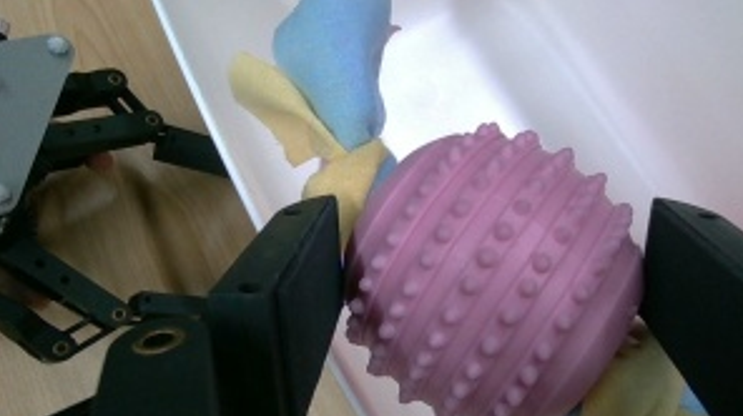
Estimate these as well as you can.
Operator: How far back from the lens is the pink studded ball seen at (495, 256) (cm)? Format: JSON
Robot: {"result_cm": 8.6}
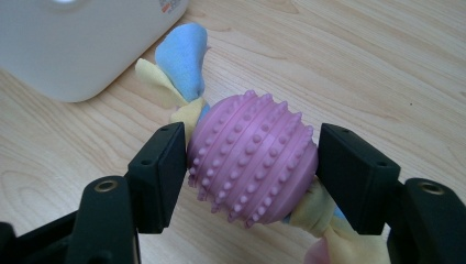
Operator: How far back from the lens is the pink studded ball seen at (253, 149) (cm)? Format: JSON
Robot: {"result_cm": 8.6}
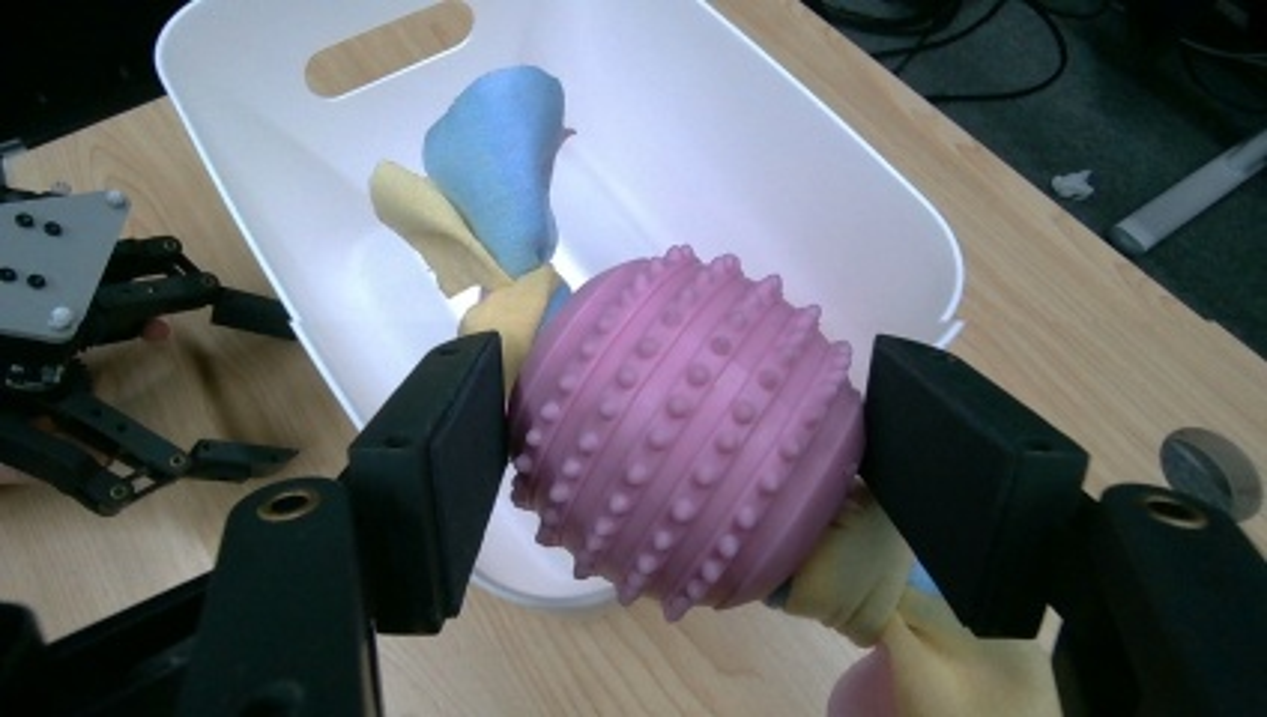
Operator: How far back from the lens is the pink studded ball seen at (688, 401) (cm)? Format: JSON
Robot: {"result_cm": 8.6}
